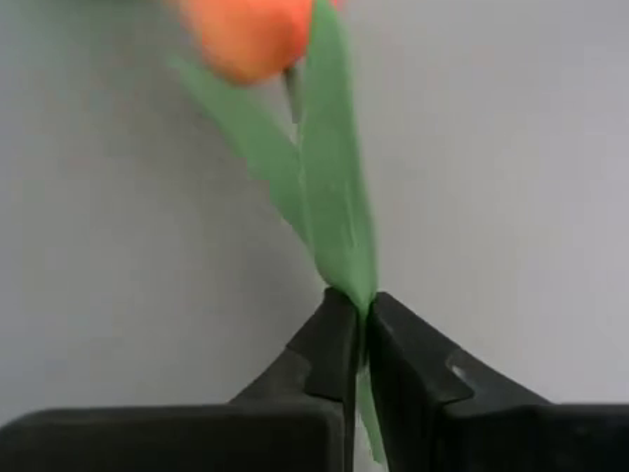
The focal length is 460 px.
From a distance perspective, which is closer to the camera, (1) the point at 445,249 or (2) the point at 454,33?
(1) the point at 445,249

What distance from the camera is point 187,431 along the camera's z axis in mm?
35

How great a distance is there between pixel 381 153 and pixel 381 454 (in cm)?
8.6

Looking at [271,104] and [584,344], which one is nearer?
[271,104]

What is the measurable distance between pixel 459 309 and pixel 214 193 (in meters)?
0.081

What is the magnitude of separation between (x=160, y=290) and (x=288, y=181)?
4.4 cm

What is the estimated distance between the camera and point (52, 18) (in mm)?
116

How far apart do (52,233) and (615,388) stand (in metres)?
0.179

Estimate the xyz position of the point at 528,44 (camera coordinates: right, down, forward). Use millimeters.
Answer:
(84, -75, 175)

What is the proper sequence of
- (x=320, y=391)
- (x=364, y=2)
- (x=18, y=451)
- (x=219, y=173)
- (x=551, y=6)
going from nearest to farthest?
(x=18, y=451) → (x=320, y=391) → (x=219, y=173) → (x=364, y=2) → (x=551, y=6)

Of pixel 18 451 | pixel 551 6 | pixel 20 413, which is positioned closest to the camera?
pixel 18 451

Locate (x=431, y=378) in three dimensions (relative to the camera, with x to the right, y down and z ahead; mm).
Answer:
(17, 20, 64)

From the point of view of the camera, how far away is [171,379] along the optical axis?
4.26 inches

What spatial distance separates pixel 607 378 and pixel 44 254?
175 mm

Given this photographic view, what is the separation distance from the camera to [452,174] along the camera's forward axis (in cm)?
14.9

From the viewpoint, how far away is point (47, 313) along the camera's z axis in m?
0.103

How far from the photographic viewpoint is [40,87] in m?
0.112

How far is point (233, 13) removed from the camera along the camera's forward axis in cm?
10.2

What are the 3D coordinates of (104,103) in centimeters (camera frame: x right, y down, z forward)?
(-5.4, -3.4, 11.7)

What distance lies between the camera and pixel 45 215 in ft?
0.350

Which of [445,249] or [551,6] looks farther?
[551,6]

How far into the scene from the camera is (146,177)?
11.6cm
